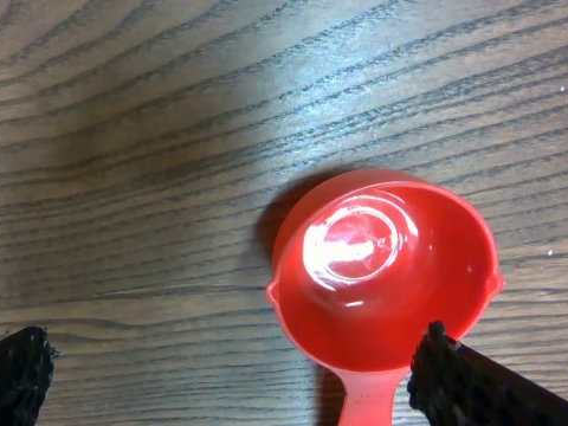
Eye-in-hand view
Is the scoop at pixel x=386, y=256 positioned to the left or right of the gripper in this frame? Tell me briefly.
Right, judging by the image.
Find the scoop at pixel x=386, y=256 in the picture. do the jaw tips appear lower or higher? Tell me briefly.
In the picture, the jaw tips appear lower than the scoop at pixel x=386, y=256.
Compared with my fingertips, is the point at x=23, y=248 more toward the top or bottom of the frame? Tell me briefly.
The point at x=23, y=248 is closer to the top edge than the fingertips.
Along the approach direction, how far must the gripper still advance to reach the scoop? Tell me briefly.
Estimated 46 mm.
